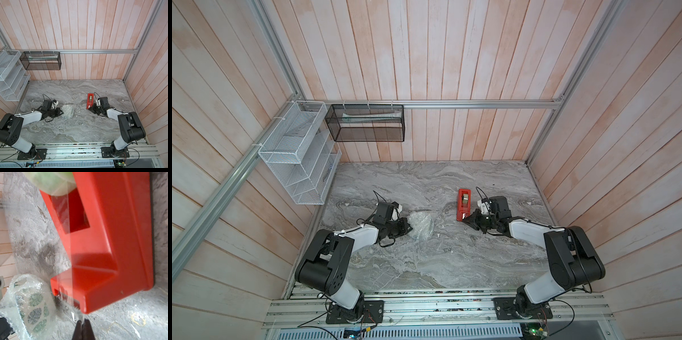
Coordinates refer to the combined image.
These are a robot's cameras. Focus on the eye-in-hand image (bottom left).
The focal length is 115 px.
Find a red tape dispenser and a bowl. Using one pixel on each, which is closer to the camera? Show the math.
Red tape dispenser: pixel (113, 239), depth ≈ 6.8 cm
Bowl: pixel (33, 307), depth ≈ 20.1 cm
Comparison: 6.8 < 20.1
Closer to the camera: red tape dispenser
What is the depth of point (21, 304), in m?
0.191
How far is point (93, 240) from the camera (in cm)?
7.7
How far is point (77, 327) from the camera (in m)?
0.082
